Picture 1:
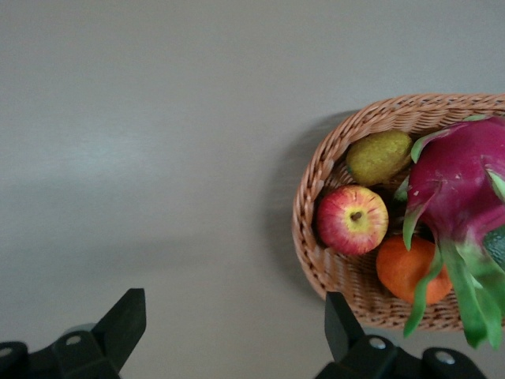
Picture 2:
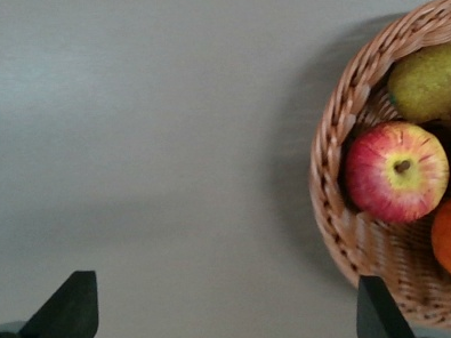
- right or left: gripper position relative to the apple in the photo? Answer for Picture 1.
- Left.
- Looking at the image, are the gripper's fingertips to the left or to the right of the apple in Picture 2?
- Left.
